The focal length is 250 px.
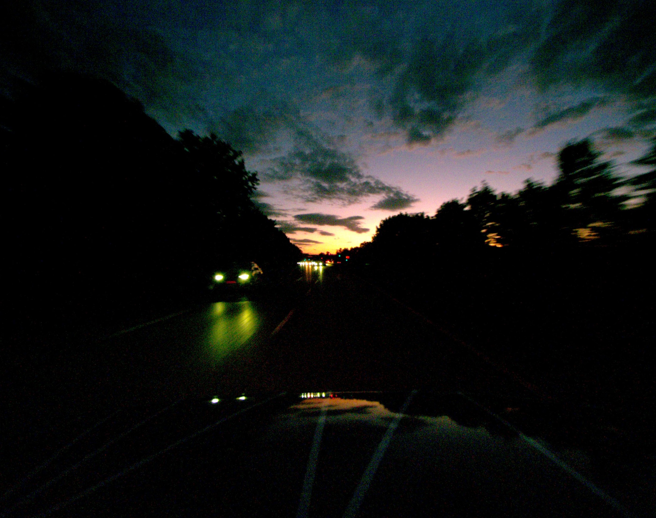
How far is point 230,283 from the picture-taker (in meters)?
12.8

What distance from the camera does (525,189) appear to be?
80.1 ft

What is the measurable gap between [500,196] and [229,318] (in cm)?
3398

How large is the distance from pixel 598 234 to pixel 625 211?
2.29m

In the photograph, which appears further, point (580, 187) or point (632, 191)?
point (580, 187)

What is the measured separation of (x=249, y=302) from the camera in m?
10.5

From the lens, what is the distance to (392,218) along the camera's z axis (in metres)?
62.6

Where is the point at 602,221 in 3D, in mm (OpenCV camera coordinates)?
(21155, -2872, 19479)

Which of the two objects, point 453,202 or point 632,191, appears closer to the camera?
point 632,191

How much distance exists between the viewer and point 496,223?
28.9 meters

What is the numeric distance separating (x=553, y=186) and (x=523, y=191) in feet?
21.4

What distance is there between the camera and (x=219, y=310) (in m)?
8.87

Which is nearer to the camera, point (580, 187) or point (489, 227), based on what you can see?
point (580, 187)

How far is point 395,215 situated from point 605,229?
4660 cm

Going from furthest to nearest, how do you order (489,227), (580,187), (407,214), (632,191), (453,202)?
1. (407,214)
2. (453,202)
3. (489,227)
4. (580,187)
5. (632,191)

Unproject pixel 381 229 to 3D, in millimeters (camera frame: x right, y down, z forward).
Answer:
(13482, -7467, 64726)

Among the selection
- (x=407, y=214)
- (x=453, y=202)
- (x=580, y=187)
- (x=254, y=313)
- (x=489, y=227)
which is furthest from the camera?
(x=407, y=214)

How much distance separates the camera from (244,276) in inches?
524

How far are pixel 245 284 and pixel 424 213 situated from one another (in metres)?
47.3

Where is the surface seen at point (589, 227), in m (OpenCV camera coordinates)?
(19.79, -2.41, 19.13)

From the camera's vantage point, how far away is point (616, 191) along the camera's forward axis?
61.3 feet

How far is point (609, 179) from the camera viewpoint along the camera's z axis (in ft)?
61.5

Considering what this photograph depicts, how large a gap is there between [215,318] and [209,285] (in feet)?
40.1
